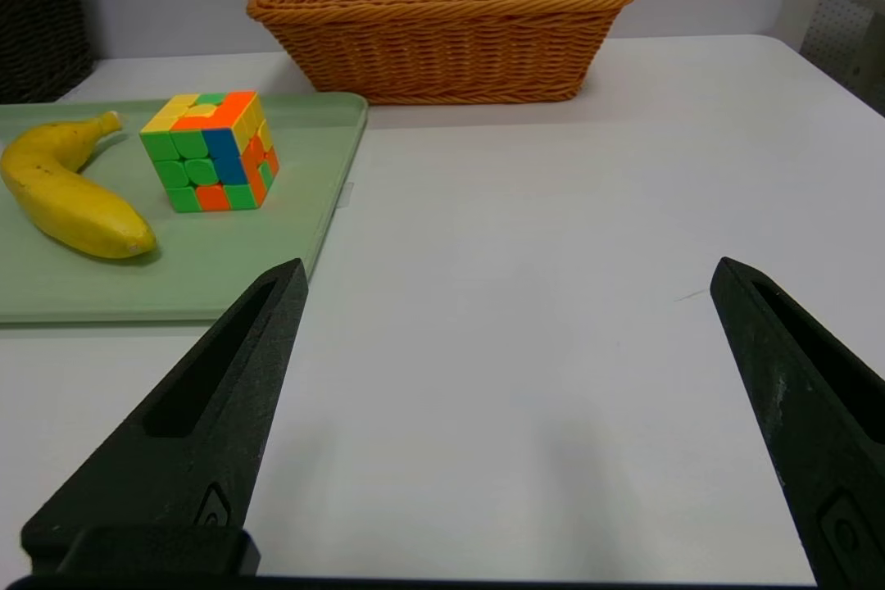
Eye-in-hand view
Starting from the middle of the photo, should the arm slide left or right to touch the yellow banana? left
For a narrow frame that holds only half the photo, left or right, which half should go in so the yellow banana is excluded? right
